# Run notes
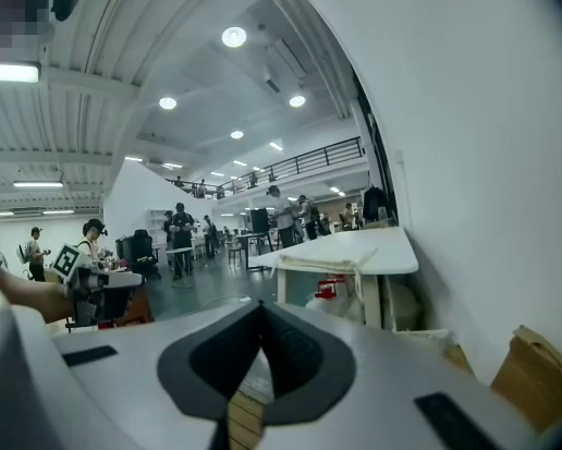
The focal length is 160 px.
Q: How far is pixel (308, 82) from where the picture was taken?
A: 4.79 metres.
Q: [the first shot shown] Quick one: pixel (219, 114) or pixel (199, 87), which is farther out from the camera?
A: Pixel (219, 114).
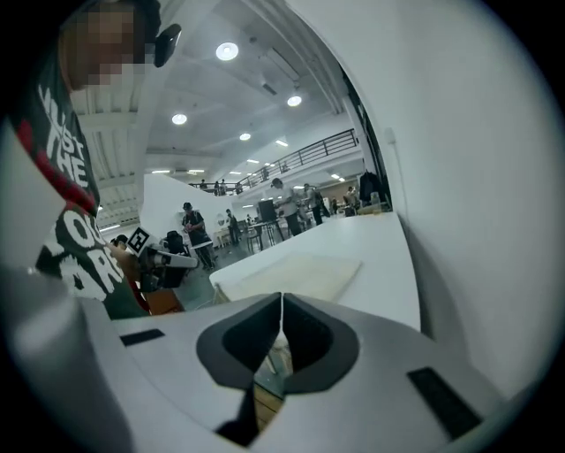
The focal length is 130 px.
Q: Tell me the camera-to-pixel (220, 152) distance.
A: 6.99 metres.
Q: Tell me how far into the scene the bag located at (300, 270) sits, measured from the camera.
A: 0.43 metres.
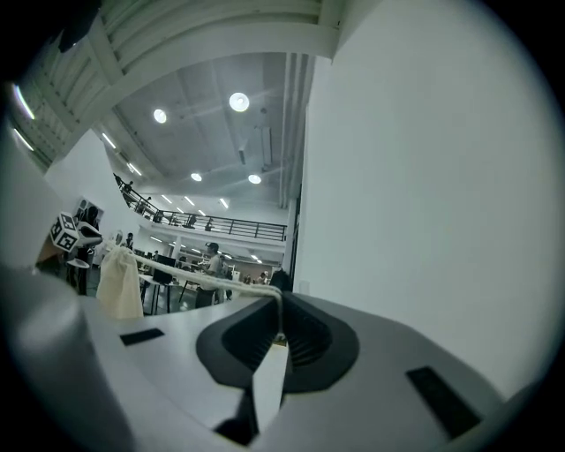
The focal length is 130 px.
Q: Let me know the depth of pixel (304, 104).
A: 2.93 metres.
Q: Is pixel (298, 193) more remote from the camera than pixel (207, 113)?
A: Yep.
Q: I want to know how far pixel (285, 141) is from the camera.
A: 4.11 metres.
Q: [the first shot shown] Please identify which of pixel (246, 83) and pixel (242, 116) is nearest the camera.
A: Pixel (246, 83).
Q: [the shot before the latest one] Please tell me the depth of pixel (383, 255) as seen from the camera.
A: 0.39 metres.
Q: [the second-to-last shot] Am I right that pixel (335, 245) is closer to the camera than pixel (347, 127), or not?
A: Yep.
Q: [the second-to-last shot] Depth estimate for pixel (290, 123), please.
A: 6.04 metres.
